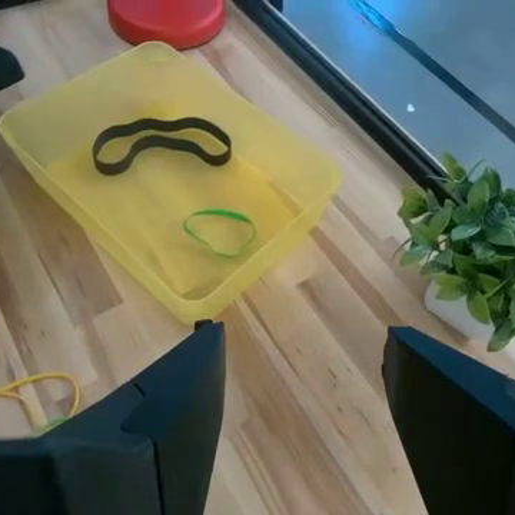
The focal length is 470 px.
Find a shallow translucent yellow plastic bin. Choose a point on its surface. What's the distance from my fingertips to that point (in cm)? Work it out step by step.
Where the fingertips would meet: at (311, 337), depth ≈ 10.9 cm
Shallow translucent yellow plastic bin: at (275, 185), depth ≈ 46.7 cm
Forward = object depth − fingertip depth = 46.7 − 10.9 = 35.8 cm
Right of the fingertips ≈ -0.1 cm
Down from the fingertips ≈ -9.2 cm
Distance = √(forward² + right² + down²) = √(35.8² + (-0.1)² + (-9.2)²) = 37.0 cm
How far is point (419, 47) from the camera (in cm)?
210.6
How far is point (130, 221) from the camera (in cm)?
42.9
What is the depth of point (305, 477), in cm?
33.2
